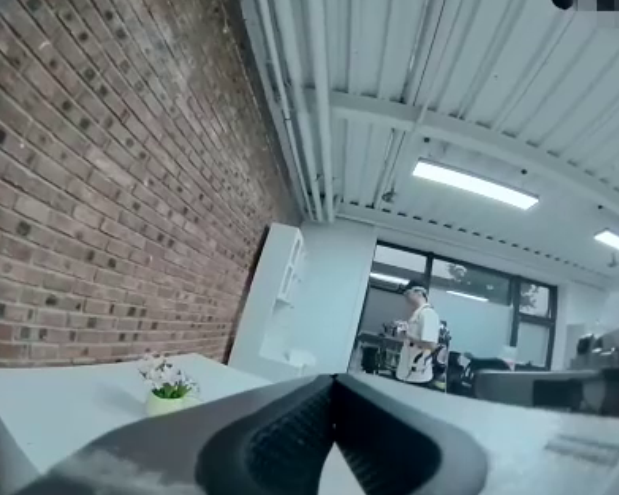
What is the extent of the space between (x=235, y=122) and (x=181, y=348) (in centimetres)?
136.4

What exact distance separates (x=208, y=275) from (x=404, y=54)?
193.8 centimetres

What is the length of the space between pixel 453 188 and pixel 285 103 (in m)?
1.970

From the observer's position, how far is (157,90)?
2.407 feet

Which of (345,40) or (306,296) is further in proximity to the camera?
(306,296)

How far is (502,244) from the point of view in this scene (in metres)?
2.895

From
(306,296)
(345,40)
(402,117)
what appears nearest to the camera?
(345,40)

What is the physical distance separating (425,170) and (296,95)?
1.108m

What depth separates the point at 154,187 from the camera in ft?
2.882

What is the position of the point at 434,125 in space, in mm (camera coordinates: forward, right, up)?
(1525, 914, 910)

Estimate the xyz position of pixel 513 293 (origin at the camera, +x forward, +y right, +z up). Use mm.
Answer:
(2952, 3156, -712)

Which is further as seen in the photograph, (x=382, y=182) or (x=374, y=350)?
(x=374, y=350)

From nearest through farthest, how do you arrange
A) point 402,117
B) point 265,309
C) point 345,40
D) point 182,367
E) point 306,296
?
point 182,367 < point 345,40 < point 402,117 < point 265,309 < point 306,296

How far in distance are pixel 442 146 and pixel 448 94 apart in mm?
548

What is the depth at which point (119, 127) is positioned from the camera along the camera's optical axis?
0.641m

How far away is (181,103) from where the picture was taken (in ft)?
2.853

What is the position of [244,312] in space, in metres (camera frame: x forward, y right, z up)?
(1.891, -0.533, -0.530)

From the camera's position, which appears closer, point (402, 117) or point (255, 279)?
point (402, 117)

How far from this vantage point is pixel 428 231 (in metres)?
3.104

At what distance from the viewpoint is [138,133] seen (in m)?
0.727

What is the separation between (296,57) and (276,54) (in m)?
0.119

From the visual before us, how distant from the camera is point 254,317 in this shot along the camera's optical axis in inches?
73.65

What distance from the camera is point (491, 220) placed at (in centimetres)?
258.1
